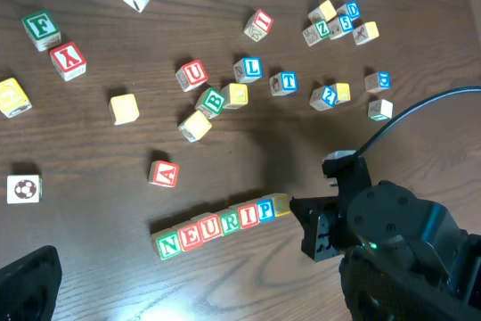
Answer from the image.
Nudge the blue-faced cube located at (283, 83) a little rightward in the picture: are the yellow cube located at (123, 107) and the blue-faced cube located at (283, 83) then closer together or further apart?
Further apart.
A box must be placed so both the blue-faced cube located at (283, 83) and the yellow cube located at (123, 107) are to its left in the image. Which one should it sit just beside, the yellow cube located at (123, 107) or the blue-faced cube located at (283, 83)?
The blue-faced cube.
